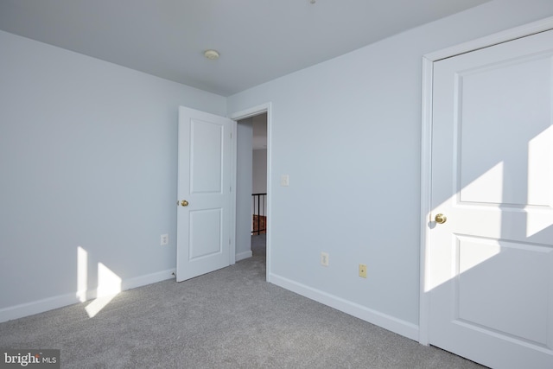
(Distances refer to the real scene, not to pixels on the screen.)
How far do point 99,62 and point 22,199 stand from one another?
1410 millimetres

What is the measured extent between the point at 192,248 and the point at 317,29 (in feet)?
8.39

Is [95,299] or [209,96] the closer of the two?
[95,299]

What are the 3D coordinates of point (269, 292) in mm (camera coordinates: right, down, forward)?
(-76, 1112, 2732)

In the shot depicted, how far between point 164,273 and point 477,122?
326 centimetres

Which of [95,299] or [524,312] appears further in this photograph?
[95,299]

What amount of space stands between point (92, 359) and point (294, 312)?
1.46m

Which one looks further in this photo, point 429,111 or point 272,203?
point 272,203

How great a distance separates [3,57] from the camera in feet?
6.91

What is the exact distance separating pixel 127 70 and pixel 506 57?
318 cm

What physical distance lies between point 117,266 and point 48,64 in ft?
6.42

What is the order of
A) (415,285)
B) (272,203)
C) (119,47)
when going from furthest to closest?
(272,203), (119,47), (415,285)

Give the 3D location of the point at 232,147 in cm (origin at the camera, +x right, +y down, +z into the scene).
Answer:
(-59, -50, 359)

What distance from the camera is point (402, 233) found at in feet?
6.69

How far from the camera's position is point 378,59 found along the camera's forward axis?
7.13ft

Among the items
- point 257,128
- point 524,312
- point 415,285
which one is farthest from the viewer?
point 257,128

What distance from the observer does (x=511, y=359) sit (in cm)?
158

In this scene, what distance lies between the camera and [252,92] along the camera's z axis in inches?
129

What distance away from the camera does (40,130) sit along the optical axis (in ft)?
7.45

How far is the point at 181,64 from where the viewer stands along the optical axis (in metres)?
2.64

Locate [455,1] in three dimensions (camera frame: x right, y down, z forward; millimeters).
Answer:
(1122, -1146, 1661)

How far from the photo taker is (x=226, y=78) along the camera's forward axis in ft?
9.77

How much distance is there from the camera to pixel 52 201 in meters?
2.33
